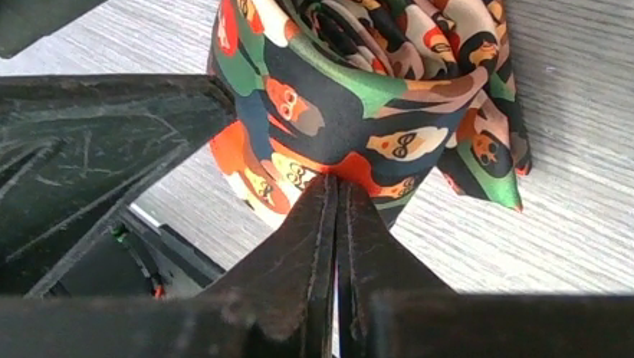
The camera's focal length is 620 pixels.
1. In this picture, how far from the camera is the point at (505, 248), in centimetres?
20.0 cm.
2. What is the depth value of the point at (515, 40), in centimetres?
15.7 cm.
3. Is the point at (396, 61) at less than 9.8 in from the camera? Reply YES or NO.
YES.
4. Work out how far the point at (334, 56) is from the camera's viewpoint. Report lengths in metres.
0.125 m.
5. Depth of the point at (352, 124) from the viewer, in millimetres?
131 mm.
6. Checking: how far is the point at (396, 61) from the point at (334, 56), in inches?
0.8 in.
